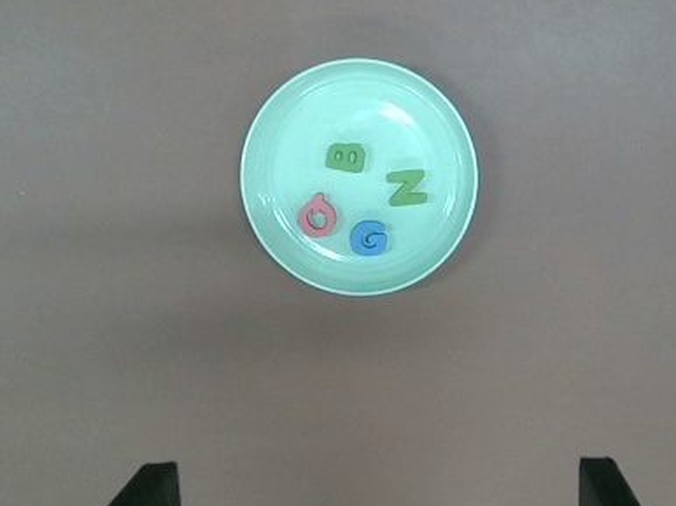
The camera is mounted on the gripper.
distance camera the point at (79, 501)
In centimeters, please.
Roughly 69.6 centimetres
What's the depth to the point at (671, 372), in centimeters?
Roughly 58.2 centimetres
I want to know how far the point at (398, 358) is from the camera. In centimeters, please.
Roughly 61.8 centimetres
